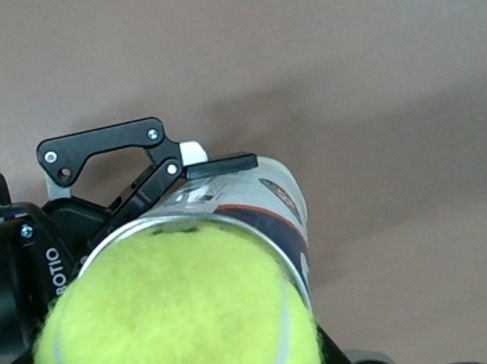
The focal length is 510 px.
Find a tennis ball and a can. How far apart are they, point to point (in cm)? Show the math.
Tennis ball: pixel (182, 342), depth ≈ 10.3 cm
Can: pixel (258, 201), depth ≈ 19.7 cm
Difference across the image ≈ 2.6 cm
Depth difference = 19.7 − 10.3 = 9.4 cm
Straight-line distance = √(difference across the image² + depth difference²) = √(2.6² + 9.4²) = 9.8 cm
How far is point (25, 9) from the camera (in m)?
0.385
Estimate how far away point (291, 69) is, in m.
0.357
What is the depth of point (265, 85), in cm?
36.1
